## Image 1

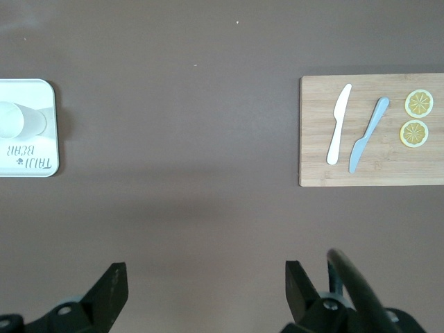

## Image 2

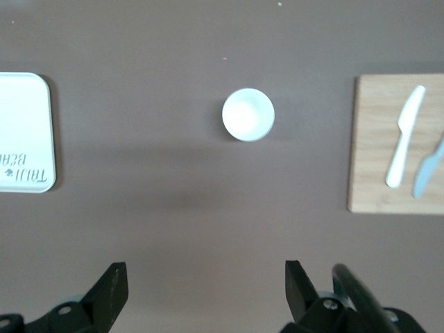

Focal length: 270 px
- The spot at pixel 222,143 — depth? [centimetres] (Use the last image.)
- Roughly 48.5 centimetres
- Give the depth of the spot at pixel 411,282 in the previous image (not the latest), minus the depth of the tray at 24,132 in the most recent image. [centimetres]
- 12.5 centimetres
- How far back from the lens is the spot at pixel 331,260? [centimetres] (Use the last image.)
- Roughly 50.7 centimetres
